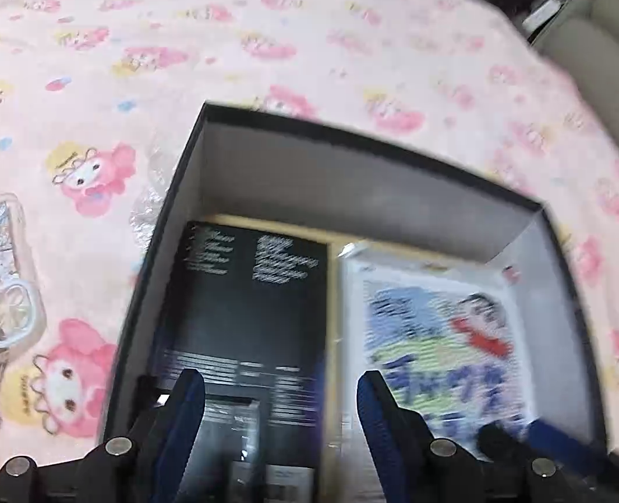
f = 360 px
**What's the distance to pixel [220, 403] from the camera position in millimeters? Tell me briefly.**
Depth: 191 mm.

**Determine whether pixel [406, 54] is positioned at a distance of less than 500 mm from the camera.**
no

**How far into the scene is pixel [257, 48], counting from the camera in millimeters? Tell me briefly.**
Close to 479 mm.

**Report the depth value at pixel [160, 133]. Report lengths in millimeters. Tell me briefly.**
About 339 mm.

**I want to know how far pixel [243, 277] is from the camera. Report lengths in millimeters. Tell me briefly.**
Close to 242 mm.

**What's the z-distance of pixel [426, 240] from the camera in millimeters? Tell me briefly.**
I'd estimate 350 mm.

